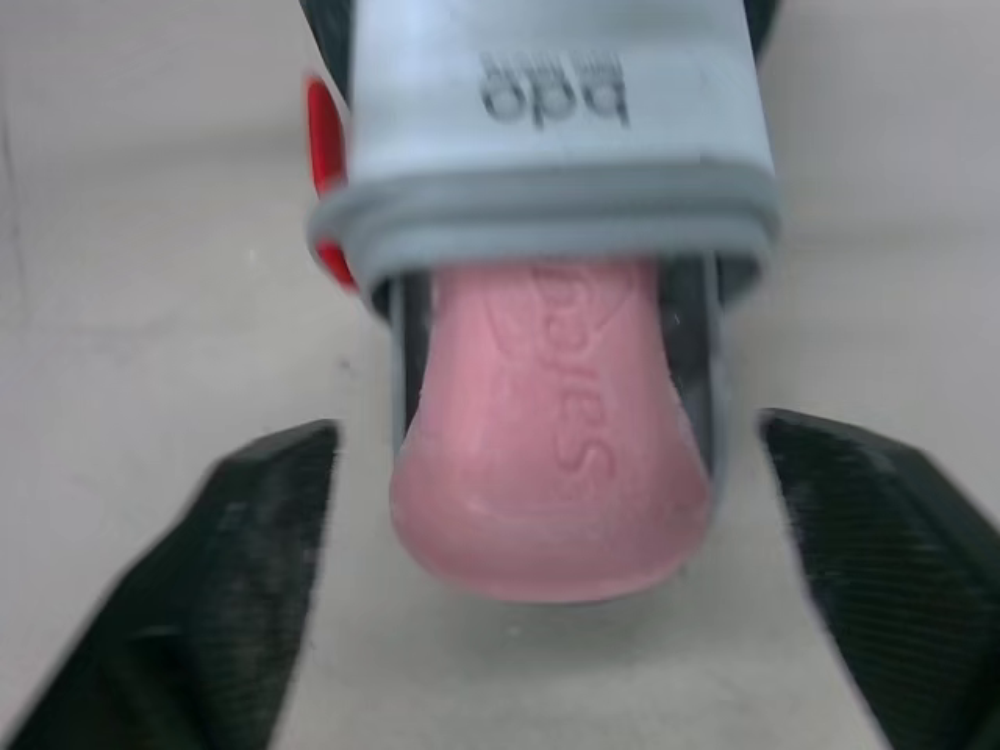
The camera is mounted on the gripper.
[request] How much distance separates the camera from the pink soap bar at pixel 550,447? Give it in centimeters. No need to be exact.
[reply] The distance between the lens and the pink soap bar at pixel 550,447 is 8 cm.
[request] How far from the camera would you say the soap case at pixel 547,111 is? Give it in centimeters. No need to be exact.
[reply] Measured from the camera, the soap case at pixel 547,111 is 9 cm away.
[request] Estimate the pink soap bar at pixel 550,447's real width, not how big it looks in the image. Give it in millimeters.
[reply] The true width of the pink soap bar at pixel 550,447 is 42 mm.
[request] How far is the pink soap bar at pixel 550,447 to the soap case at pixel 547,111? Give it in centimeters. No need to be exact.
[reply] A string stretched from the pink soap bar at pixel 550,447 to the soap case at pixel 547,111 would measure 5 cm.
